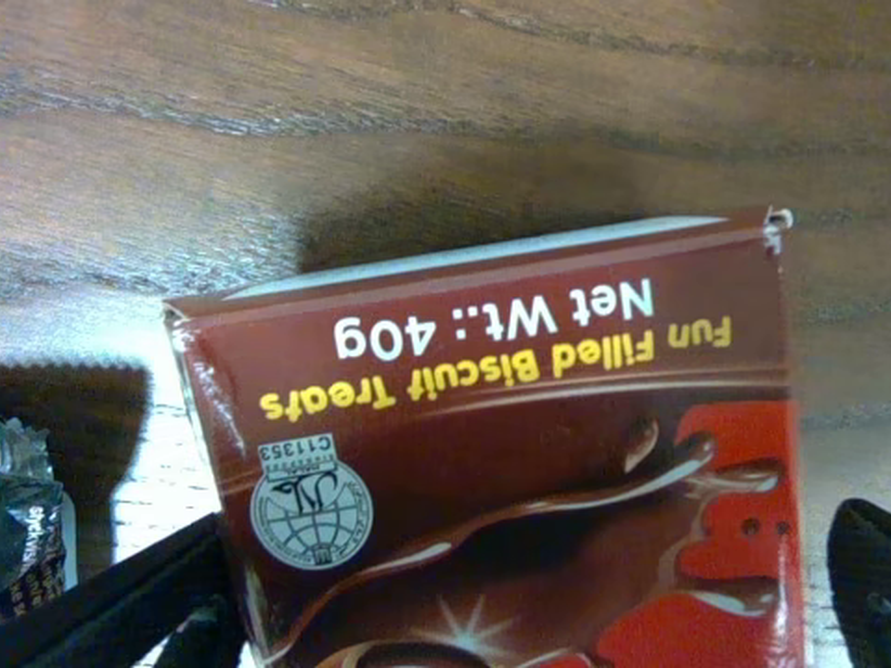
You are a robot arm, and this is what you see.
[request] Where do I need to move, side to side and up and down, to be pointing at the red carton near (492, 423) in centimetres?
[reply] left by 0.4 cm / up by 3.7 cm
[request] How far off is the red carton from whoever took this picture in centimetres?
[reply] ~6.1 cm
